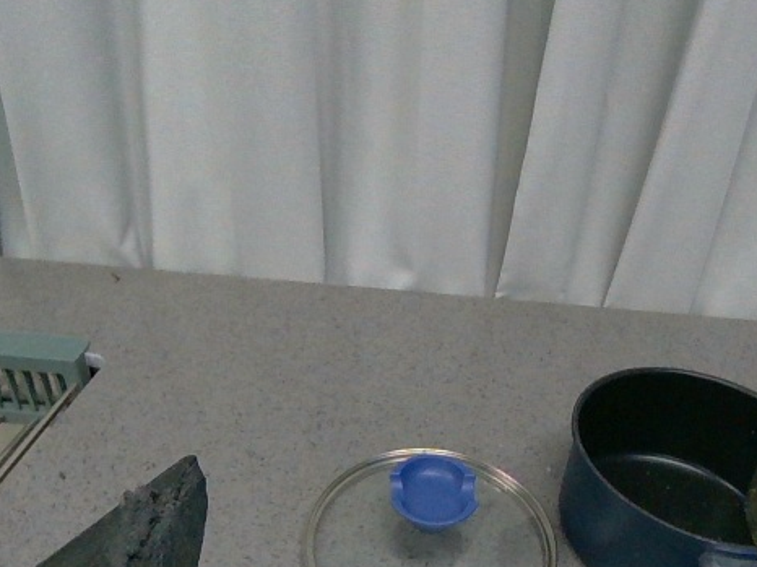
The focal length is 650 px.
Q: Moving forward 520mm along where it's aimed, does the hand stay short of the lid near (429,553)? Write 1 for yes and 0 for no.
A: 0
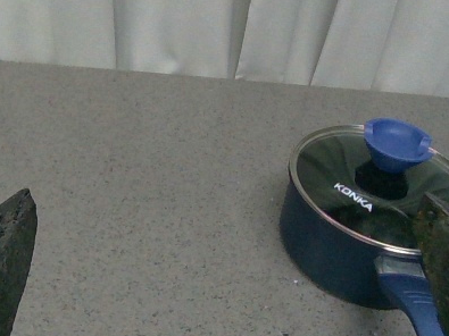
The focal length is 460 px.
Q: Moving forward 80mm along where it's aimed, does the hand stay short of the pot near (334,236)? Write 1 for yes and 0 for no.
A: 1
